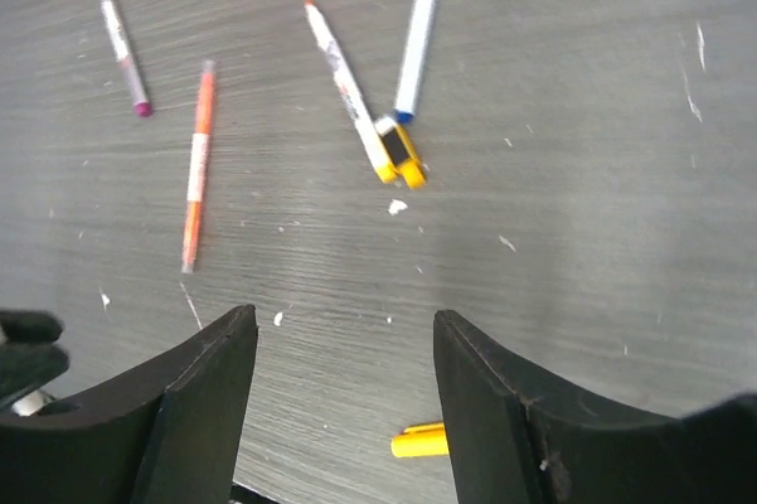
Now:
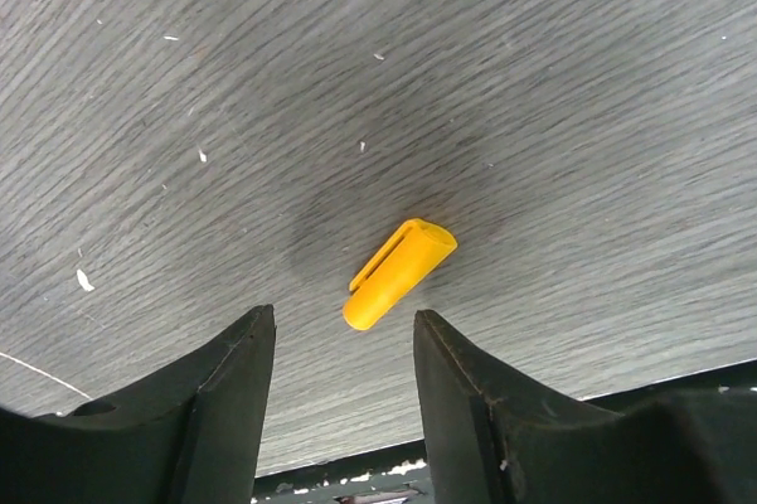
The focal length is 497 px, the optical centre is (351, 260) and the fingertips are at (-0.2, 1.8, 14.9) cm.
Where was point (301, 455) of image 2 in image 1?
[296, 500]
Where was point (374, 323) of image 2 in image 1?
[403, 456]
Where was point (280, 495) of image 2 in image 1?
out of view
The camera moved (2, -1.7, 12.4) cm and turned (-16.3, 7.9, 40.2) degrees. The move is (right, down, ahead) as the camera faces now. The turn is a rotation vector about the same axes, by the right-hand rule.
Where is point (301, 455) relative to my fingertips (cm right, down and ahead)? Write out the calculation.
In image 1: (296, 500)
Lens distortion: small
With the camera's turn undone = (296, 500) rotated by (16.3, -7.9, -40.2) degrees = (348, 356)
Shift in y = 356 − 455 = -99 px
Pixels from centre = 356 − 260 = 96 px
Depth = (focal length × move down − pixels from centre × move ahead) / shift = (497 × (-1.7) − 96 × 12.4) / (-99) = (-844.9 − 1190.4) / (-99) = -2035.3 / (-99) = 20.6 cm
Right of the camera = (x − centre x) × depth / focal length = (301 − 351) × 20.6 / 497 = -2.1 cm
Down from the camera = (y − centre y) × depth / focal length = (455 − 260) × 20.6 / 497 = 8.1 cm
Offset = (right, down, depth) − fingertips = (-2.1, 8.1, 20.6) − (-0.2, 1.8, 14.9) = (-1.9, 6.3, 5.7) cm
Between the fingers? no
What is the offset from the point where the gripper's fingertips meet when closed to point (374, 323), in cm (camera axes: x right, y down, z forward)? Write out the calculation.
In image 1: (403, 456)
Lens distortion: small
With the camera's turn undone = (403, 456) rotated by (16.3, -7.9, -40.2) degrees = (398, 263)
Shift in y = 263 − 323 = -60 px
Pixels from centre = 263 − 260 = 3 px
Depth = (focal length × move down − pixels from centre × move ahead) / shift = (497 × (-1.7) − 3 × 12.4) / (-60) = (-844.9 − 37.2) / (-60) = -882.1 / (-60) = 14.7 cm
Right of the camera = (x − centre x) × depth / focal length = (374 − 351) × 14.7 / 497 = 0.7 cm
Down from the camera = (y − centre y) × depth / focal length = (323 − 260) × 14.7 / 497 = 1.9 cm
Offset = (right, down, depth) − fingertips = (0.7, 1.9, 14.7) − (-0.2, 1.8, 14.9) = (0.9, 0.1, -0.2) cm
Between the fingers? yes
